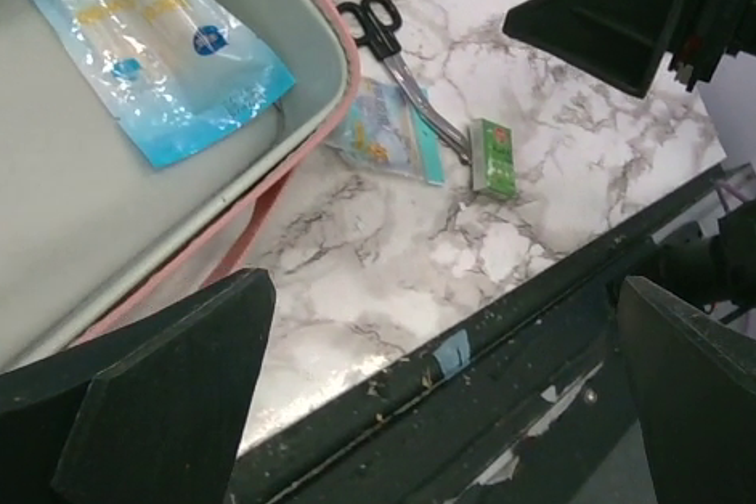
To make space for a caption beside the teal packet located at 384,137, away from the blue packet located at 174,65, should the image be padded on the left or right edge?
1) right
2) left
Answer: 1) right
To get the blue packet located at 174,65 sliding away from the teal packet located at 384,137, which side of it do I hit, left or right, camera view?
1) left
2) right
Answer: 2) right
